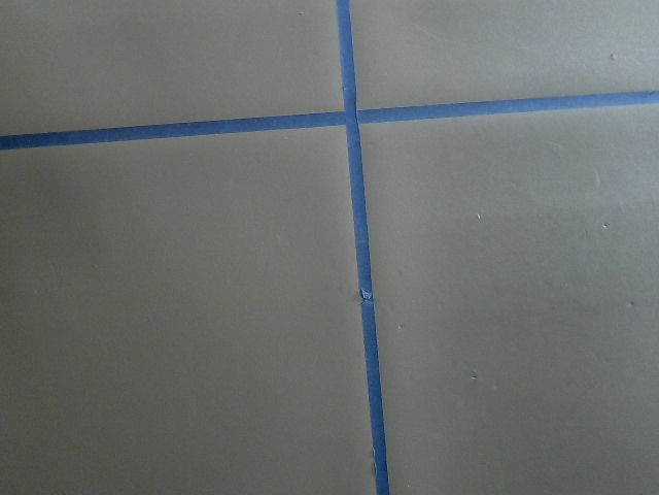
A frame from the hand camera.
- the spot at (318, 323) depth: 358 mm
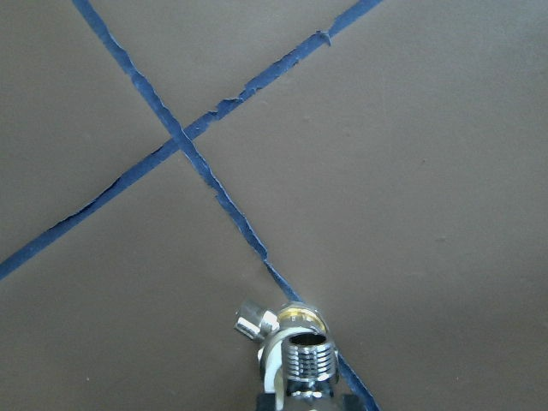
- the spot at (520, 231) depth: 275 mm
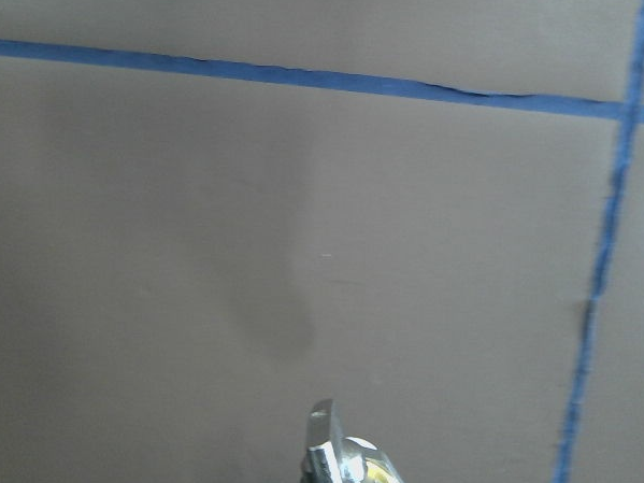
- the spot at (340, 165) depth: 289 mm
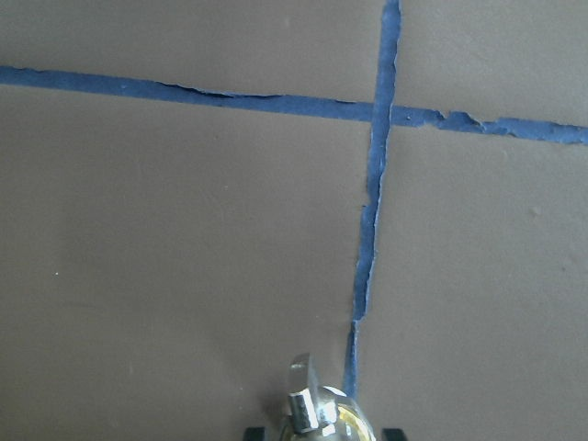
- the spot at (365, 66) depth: 220 mm
